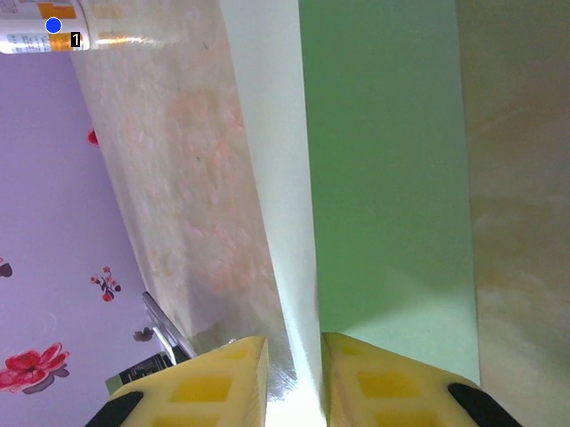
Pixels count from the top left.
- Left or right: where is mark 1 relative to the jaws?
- Left, no doubt.
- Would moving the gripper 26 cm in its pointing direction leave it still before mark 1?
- yes
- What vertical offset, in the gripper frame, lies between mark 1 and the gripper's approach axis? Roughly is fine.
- Estimate: 10 cm up.
